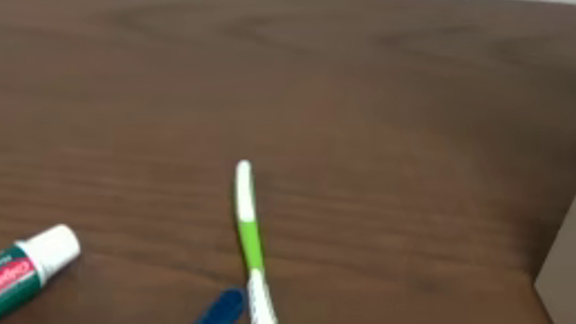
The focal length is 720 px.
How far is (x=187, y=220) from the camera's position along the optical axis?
36.1cm

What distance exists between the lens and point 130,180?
1.243 ft

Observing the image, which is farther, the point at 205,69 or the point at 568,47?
the point at 568,47

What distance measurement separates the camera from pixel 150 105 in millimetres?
435

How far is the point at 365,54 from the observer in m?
0.523

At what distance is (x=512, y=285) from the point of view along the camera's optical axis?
36.0cm

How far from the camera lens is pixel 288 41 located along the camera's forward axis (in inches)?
20.57

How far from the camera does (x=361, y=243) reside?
36.8 centimetres

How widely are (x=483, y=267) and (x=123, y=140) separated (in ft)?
0.665

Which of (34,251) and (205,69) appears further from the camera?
(205,69)

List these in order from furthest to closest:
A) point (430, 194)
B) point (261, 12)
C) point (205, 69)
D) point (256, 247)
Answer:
1. point (261, 12)
2. point (205, 69)
3. point (430, 194)
4. point (256, 247)

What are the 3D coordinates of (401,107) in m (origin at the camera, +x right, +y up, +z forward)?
(0.073, 0.036, 0.472)

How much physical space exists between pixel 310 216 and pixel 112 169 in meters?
0.108

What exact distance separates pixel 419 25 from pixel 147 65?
0.226 m

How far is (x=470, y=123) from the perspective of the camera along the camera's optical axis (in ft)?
1.538

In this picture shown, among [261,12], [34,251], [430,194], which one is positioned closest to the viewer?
[34,251]

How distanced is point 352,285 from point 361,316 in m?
0.018

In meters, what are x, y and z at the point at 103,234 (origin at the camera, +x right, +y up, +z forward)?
(-0.088, -0.034, 0.345)

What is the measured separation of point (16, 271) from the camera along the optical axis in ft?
0.963

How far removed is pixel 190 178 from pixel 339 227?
0.083m

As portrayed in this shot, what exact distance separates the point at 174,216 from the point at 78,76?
14.0 centimetres

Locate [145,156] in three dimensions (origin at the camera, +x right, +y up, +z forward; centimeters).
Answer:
(-7.9, 0.3, 39.6)

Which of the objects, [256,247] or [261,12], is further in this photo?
[261,12]
